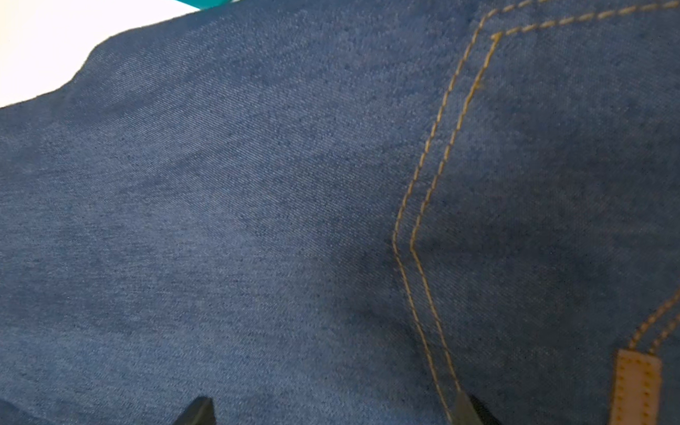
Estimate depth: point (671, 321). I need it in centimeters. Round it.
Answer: 10
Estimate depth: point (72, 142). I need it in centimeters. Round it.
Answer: 21
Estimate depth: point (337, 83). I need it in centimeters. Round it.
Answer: 14
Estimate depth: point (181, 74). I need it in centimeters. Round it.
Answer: 17
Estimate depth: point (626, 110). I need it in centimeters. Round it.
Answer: 10
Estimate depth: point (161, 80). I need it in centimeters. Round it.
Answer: 18
